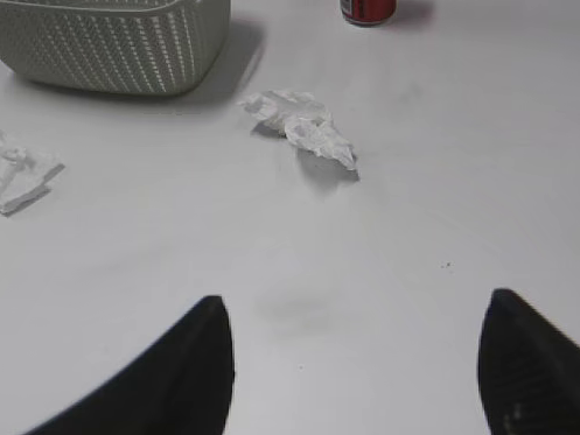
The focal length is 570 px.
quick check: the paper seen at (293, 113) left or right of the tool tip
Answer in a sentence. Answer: To grasp the paper seen at (293, 113), the jaws have to slide left.
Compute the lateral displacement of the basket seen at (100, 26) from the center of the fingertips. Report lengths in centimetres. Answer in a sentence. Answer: For the fingers to line up with the basket seen at (100, 26), the hand should shift 18.0 centimetres left.
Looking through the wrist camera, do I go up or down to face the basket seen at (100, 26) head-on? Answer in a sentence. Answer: As shown by the wrist cam, the gripper reaches the basket seen at (100, 26) in aim by moving up.
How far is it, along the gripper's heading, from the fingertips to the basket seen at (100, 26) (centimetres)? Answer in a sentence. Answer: The forward offset of the basket seen at (100, 26) from the gripper's fingertips along the gripper's axis is 34.3 centimetres.
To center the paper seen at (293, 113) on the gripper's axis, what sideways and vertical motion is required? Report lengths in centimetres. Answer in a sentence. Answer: In the end effector's frame, pointing the fingers straight at the paper seen at (293, 113) calls for a shift of 4.7 centimetres left and 4.2 centimetres down.
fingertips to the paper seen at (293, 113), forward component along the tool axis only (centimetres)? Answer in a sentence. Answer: Along the tool axis, the paper seen at (293, 113) sits beyond the tool tip by 36.7 centimetres.
